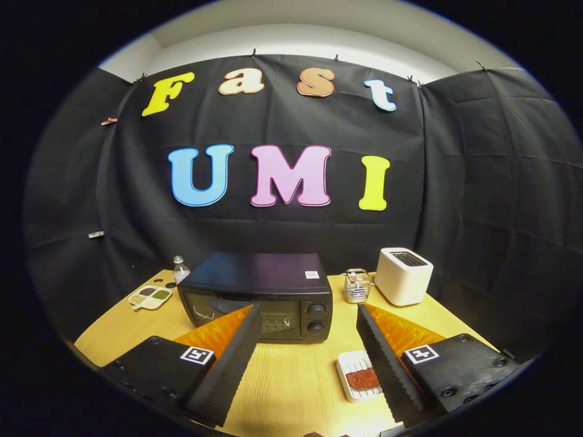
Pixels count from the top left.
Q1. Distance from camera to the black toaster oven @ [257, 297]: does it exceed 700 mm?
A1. No

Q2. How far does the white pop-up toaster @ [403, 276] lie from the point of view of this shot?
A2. 492 mm

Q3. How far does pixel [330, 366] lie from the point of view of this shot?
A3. 307 mm

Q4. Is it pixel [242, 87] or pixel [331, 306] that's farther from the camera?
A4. Pixel [242, 87]

